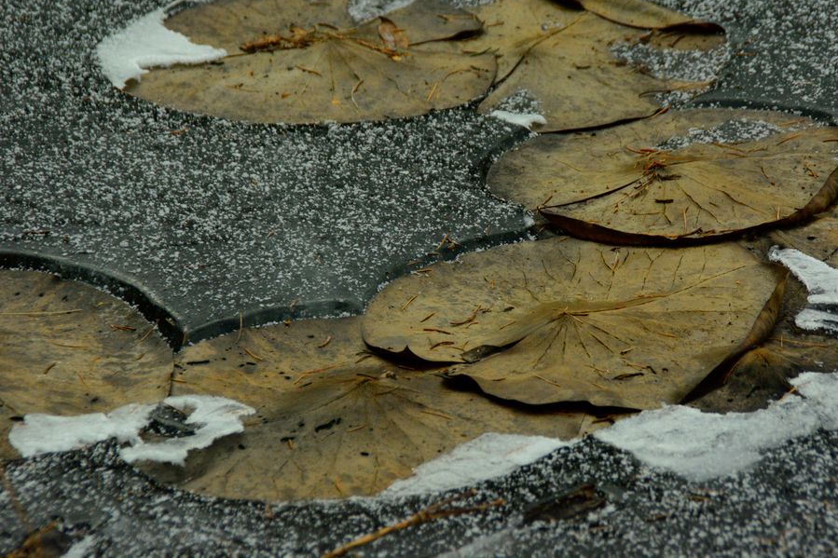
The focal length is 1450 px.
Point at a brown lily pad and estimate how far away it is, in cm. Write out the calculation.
Location: (331, 415)
Opposite edges: (174, 392), (588, 422)
Size in the image = √((588 - 174)² + (422 - 392)²) = 415 px
Physical size ≈ 19.5 cm
Distance = focal length · physical size / size in the image = 1450 · 19.5 / 415 = 68.1 cm
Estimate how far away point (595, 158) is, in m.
0.86
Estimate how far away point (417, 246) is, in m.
0.82
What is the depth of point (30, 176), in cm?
87.5
